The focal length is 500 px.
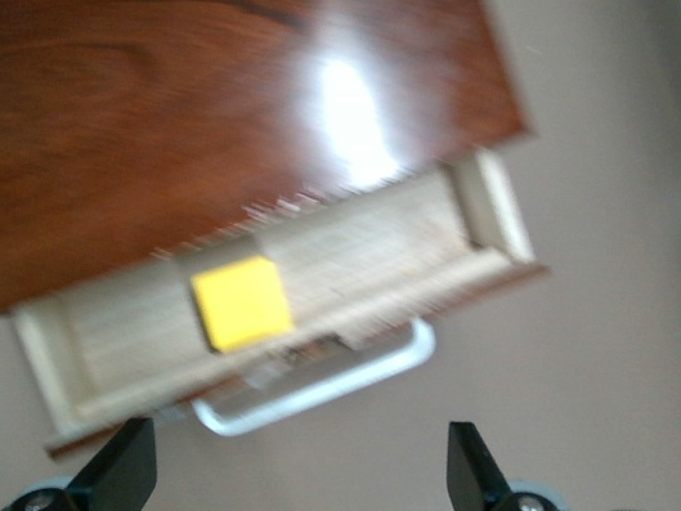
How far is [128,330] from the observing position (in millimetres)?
375

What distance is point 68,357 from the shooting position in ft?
1.129

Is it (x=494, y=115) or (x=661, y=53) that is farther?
(x=661, y=53)

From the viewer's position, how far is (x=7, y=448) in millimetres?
456

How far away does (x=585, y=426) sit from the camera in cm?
53.4

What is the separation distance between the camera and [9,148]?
27.4 cm

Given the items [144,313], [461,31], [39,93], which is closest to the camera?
[39,93]

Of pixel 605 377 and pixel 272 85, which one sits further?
pixel 605 377

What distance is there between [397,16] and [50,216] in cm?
23.4

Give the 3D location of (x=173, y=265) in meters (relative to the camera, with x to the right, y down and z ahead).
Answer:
(-0.129, 0.008, 0.382)

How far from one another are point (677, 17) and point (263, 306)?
57.8 centimetres

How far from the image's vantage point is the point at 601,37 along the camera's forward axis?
0.552m

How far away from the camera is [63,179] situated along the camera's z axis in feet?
0.907

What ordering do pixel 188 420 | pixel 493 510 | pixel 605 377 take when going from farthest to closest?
1. pixel 605 377
2. pixel 188 420
3. pixel 493 510

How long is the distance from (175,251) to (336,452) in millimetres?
306

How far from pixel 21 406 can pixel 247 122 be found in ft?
1.209

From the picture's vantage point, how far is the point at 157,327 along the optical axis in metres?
0.378

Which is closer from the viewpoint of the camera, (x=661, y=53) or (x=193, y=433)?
(x=193, y=433)

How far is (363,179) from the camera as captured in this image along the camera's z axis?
296mm

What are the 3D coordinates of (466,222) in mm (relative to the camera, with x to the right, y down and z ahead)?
(102, -27, 405)

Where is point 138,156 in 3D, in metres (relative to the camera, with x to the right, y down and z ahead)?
(-0.115, -0.056, 0.282)

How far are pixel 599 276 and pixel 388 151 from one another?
36.3cm

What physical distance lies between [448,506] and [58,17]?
531 millimetres
